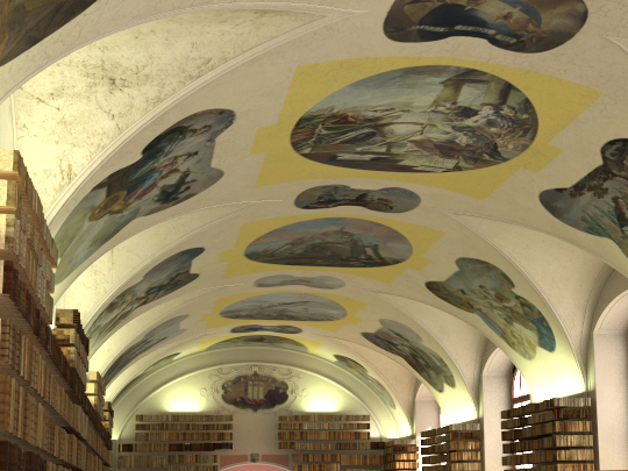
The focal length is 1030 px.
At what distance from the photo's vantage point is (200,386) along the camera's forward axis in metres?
38.2

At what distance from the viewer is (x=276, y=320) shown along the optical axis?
3362cm

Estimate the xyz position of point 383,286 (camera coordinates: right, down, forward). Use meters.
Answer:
(1.81, 1.34, 26.95)

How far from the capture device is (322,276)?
2696 centimetres

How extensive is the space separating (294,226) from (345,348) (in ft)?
48.3

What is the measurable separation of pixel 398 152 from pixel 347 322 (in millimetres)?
15330

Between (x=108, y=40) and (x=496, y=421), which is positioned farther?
(x=496, y=421)

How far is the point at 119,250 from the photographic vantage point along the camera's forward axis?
20089mm

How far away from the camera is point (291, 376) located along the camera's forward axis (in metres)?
38.8

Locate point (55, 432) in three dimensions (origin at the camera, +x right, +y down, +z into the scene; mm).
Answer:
(-3252, 2492, 13289)

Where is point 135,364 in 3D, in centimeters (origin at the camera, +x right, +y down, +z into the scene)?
(-598, 437, 3536)

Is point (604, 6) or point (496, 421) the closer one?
point (604, 6)

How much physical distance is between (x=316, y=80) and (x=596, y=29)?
374cm

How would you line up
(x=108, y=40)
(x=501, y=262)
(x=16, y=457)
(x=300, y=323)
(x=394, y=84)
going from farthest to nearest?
(x=300, y=323)
(x=501, y=262)
(x=394, y=84)
(x=108, y=40)
(x=16, y=457)

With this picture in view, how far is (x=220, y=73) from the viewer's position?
41.7 ft

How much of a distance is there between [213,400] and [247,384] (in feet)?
4.48

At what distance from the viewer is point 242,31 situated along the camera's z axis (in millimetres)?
12133

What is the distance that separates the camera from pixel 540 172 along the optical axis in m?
17.1

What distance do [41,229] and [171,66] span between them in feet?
8.45

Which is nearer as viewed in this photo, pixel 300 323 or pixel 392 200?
pixel 392 200

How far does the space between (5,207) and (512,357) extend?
60.4 ft

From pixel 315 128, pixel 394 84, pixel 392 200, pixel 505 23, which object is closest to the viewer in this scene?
pixel 505 23

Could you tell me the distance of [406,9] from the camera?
12320 mm
